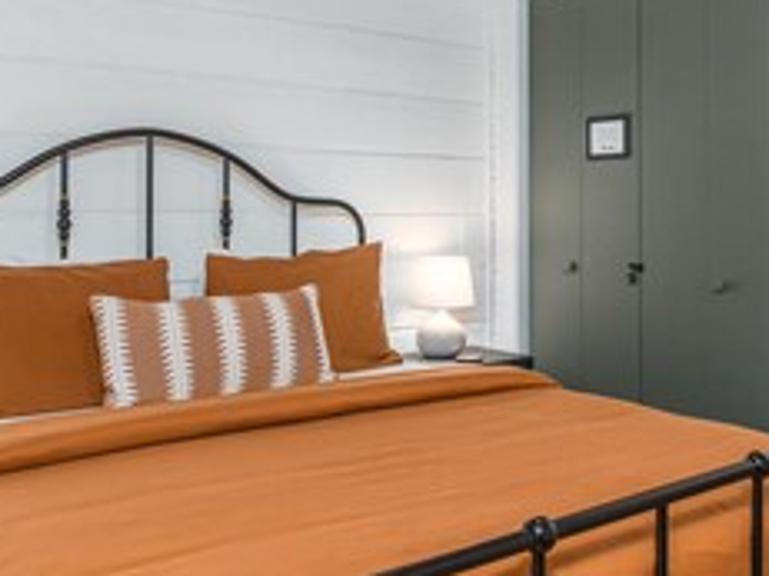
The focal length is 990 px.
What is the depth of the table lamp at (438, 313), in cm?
376.4
